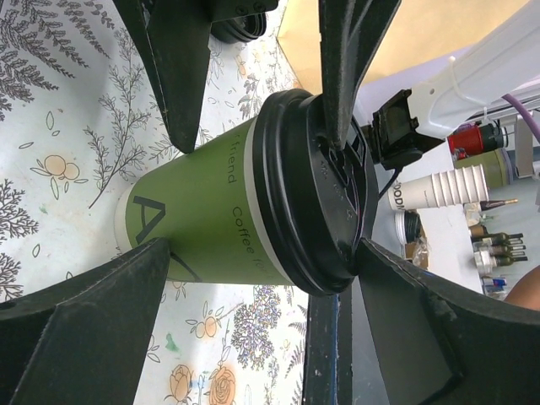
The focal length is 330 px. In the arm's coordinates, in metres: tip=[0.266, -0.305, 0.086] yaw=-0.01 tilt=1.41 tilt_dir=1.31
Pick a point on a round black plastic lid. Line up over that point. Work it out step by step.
Round black plastic lid: pixel (317, 190)
Spot straight below the gripper: (260, 245)
Offset right in the picture ≈ -0.027 m (measured parallel to the ground, though from here the point appears right of the landing spot)
Offset up in the picture ≈ 0.006 m
Picture right, in the arm's axes = (cos(yaw), sin(yaw)) = (cos(-0.01), sin(-0.01)) = (1.000, -0.010)
Picture up, in the arm's axes = (-sin(yaw), cos(yaw)) = (0.010, 1.000)
Move = offset right × picture right + offset up × picture up = -0.027 × (1.000, -0.010) + 0.006 × (0.010, 1.000) = (-0.027, 0.006) m
Target = tip + move = (0.266, -0.305) + (-0.027, 0.006) = (0.239, -0.299) m
Length of the move = √((-0.027)² + 0.006²) = 0.028 m
Already lined up (within 0.02 m)? 0.028 ≥ 0.02, so no
